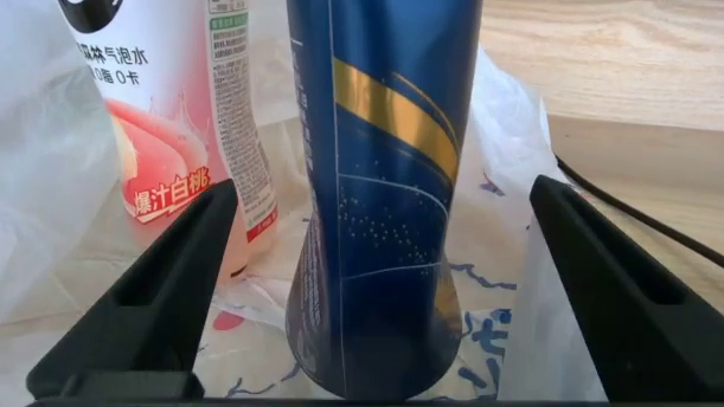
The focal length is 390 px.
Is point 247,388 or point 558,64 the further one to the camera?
point 558,64

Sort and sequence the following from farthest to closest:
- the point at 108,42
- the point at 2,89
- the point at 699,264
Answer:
the point at 699,264 > the point at 2,89 > the point at 108,42

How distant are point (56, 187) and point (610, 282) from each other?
0.206 meters

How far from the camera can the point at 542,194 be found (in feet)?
0.387

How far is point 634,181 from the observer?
0.283 m

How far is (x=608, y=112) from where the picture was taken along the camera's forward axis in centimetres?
37.4

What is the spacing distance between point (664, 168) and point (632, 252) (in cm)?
27.3

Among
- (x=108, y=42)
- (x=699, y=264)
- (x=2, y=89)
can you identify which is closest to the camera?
(x=108, y=42)

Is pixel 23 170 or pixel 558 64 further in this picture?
pixel 558 64

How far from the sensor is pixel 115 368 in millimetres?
62

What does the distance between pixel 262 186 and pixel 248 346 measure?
70 millimetres

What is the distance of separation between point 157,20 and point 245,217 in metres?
0.083

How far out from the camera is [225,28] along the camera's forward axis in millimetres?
139

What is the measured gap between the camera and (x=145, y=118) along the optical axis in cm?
14.0

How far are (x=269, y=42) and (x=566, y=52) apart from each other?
0.286m

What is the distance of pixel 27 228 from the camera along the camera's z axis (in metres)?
0.153

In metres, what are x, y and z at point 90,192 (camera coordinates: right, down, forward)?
(-0.127, -0.005, 0.179)

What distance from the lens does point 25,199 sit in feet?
0.505

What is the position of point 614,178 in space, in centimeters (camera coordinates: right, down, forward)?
(18.8, -1.9, 28.8)

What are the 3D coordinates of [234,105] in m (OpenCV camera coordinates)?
(-0.051, -0.039, 0.155)

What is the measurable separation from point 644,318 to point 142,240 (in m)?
0.176

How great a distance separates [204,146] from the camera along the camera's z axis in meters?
0.151

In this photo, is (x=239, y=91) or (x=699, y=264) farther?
(x=699, y=264)
